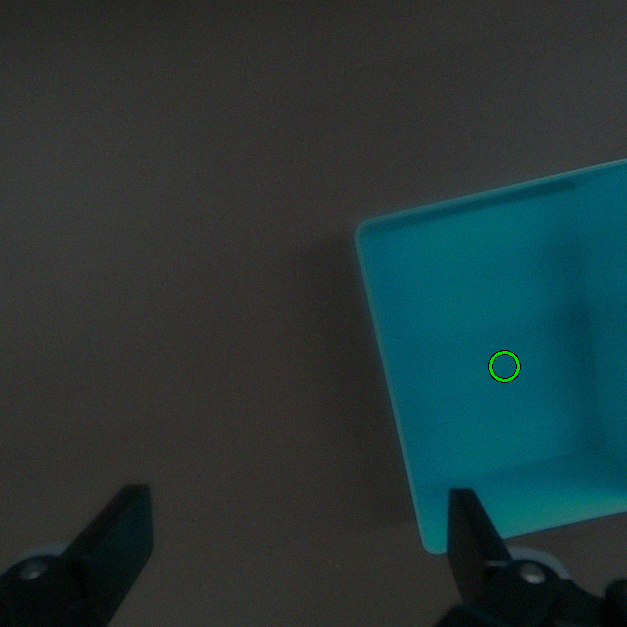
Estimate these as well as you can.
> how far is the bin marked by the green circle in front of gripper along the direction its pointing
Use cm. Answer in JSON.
{"answer_cm": 37.4}
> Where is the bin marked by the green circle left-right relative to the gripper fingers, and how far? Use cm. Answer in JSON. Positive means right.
{"right_cm": 19.4}
